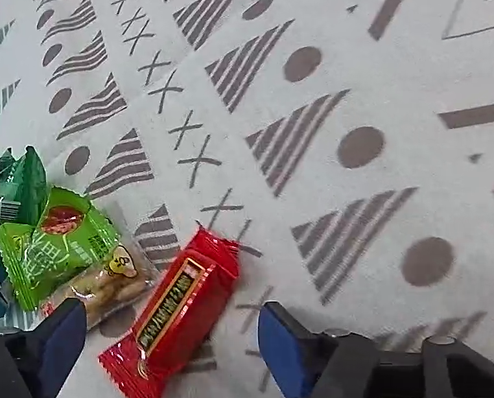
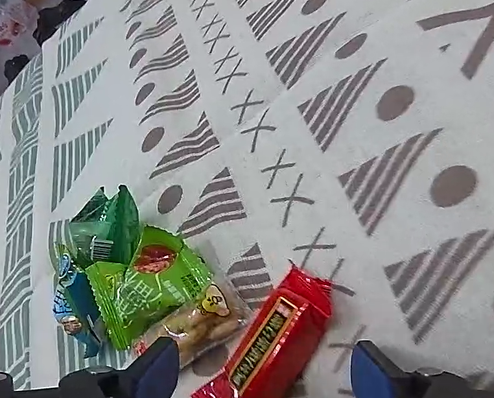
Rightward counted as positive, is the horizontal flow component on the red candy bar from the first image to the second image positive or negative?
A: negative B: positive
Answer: B
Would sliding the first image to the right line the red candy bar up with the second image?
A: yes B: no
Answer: A
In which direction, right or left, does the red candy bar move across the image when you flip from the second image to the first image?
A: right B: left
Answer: B
